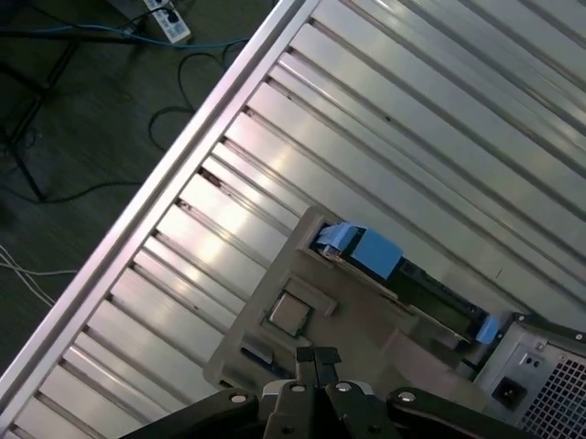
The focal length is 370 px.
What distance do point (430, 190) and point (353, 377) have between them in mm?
210

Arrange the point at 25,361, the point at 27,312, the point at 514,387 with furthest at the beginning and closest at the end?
the point at 27,312
the point at 25,361
the point at 514,387

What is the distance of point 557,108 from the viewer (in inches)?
15.53

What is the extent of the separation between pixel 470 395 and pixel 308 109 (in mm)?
297

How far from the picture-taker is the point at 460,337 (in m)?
0.225

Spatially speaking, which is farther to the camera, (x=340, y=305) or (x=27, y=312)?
(x=27, y=312)

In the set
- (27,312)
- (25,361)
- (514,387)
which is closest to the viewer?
(514,387)

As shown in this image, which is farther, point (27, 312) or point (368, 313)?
point (27, 312)

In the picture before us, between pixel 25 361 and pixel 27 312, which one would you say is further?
pixel 27 312

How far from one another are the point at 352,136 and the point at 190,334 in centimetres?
26.7

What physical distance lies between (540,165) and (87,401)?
537 mm

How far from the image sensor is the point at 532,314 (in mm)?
383

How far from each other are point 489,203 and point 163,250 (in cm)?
34.8

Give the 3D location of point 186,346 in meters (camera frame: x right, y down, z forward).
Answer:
(-0.107, 0.126, 0.371)

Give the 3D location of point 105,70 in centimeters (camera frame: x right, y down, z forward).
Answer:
(-62.3, -51.5, 121.1)

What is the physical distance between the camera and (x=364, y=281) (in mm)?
362

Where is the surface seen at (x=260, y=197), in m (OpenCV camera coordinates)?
(-0.032, -0.028, 0.380)

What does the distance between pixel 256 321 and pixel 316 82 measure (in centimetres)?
25.7

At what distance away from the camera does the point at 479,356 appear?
377 millimetres

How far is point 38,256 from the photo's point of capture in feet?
3.884

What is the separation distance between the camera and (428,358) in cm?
28.0

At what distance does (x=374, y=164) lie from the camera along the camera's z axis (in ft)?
1.263

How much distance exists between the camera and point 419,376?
0.905ft
